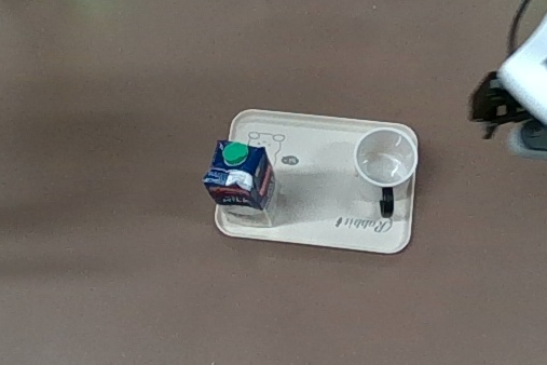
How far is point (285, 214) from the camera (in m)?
1.119
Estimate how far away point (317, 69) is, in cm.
121.5
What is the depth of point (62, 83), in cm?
121.9
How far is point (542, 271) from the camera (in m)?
1.078
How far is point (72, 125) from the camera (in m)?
1.188
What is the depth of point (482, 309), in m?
1.062
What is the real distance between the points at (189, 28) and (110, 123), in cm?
21.9
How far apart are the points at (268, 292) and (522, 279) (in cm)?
38.6
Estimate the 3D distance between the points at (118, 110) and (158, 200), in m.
0.180
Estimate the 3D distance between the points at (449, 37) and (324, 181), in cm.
34.5
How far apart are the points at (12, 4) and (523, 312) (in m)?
1.021
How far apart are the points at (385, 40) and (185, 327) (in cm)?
58.8
